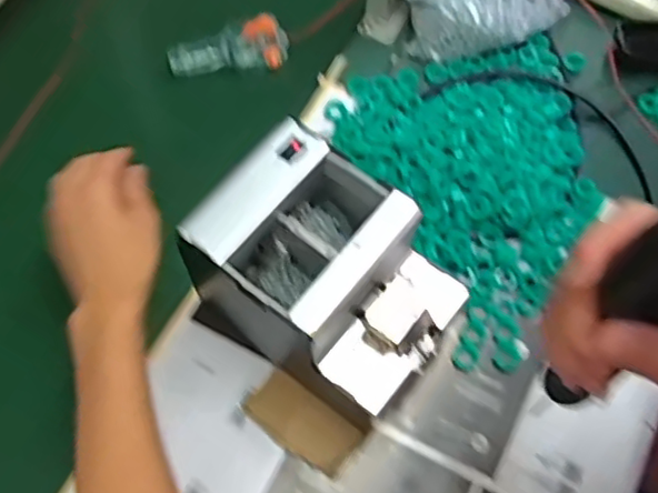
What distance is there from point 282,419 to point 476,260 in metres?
0.227

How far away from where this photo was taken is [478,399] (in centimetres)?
56.8

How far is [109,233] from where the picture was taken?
492mm

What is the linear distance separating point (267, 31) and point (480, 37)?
0.223 meters

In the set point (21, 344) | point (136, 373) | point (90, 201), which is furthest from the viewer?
point (21, 344)

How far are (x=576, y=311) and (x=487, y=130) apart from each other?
354 mm

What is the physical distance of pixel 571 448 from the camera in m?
0.549

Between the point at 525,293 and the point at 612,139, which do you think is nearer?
the point at 525,293

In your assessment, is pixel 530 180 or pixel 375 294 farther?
pixel 530 180

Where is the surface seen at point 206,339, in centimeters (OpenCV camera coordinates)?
(-10.9, 8.2, 58.0)

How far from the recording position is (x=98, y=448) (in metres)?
0.406

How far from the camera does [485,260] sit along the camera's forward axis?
2.022ft

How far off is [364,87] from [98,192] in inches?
12.38

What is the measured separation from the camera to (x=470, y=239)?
0.621 m

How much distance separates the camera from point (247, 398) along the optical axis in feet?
1.833

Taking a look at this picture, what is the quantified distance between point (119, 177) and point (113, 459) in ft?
0.758

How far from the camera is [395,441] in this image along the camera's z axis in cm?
54.6

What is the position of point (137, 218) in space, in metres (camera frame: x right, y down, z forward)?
(-0.153, -0.023, 0.523)

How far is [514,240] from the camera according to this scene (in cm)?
62.3

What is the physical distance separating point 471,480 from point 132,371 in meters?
0.287

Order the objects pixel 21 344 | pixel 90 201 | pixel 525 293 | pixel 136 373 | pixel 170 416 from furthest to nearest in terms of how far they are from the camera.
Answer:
pixel 21 344 → pixel 525 293 → pixel 170 416 → pixel 90 201 → pixel 136 373

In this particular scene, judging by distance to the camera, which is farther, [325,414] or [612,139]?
[612,139]

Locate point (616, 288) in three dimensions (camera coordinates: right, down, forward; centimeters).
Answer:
(12.8, 1.9, 30.4)
